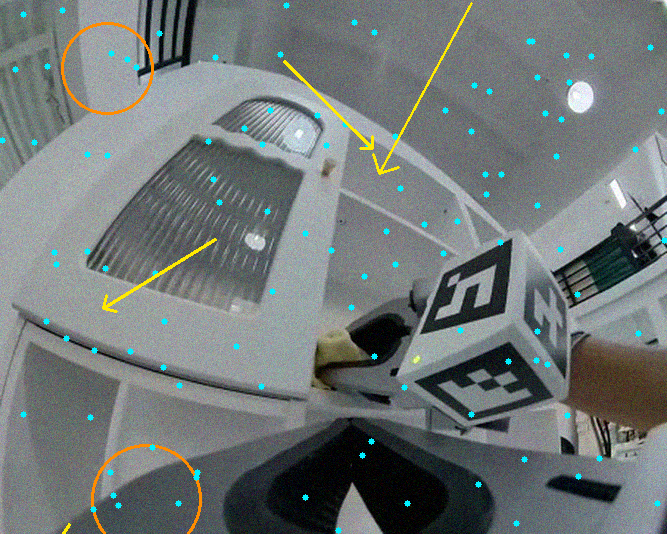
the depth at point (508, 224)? 3705 millimeters
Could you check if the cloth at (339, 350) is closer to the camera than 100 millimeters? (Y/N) N
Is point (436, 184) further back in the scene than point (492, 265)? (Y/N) Y
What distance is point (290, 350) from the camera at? 183 millimeters
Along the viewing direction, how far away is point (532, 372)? 65 millimeters
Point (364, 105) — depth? 3139 millimeters
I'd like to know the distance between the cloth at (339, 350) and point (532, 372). 154 millimeters
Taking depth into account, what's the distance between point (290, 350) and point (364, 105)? 3965 millimeters
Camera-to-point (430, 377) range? 91 millimeters
